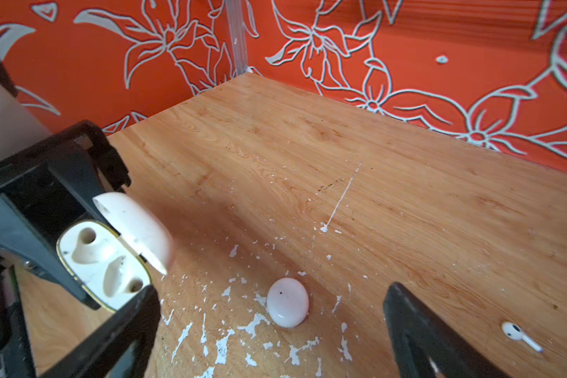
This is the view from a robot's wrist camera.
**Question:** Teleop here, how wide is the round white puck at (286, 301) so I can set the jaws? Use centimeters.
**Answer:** 5.1 centimeters

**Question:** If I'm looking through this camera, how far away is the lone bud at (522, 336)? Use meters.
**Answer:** 0.250 meters

